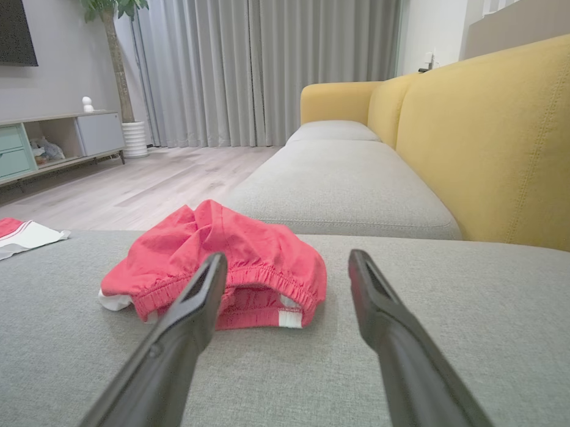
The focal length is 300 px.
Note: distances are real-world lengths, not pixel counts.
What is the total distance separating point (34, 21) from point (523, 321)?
3464 millimetres

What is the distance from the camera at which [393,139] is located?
161.4 centimetres

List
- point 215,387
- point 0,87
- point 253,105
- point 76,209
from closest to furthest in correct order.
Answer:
point 215,387, point 76,209, point 0,87, point 253,105

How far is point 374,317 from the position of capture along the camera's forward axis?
0.078 metres

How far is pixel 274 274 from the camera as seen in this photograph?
24.3cm

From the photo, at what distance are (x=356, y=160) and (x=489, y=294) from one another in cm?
76.8

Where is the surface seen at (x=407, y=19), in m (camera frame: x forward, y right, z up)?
(2.827, 1.108, 1.766)

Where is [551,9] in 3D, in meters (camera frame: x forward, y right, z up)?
(0.902, 0.801, 0.615)

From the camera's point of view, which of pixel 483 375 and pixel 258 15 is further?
pixel 258 15

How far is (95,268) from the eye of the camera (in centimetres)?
36.5

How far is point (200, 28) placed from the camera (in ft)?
11.439

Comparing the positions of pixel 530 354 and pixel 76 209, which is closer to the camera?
pixel 530 354

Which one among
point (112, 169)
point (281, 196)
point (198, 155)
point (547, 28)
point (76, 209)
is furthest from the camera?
point (198, 155)

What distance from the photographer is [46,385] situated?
8.27 inches

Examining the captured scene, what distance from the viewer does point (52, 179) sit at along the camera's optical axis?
2.502 m

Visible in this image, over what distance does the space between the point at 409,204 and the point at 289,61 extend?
10.824 feet

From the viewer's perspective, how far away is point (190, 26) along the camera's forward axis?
11.466 feet

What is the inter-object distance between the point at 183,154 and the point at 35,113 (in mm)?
1346

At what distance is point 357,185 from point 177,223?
0.525 metres

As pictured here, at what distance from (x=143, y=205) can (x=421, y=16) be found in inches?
95.17

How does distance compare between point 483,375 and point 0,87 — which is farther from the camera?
point 0,87

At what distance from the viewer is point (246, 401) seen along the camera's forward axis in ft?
0.644

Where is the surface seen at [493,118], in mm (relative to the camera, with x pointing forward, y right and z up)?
(618, 422, 193)
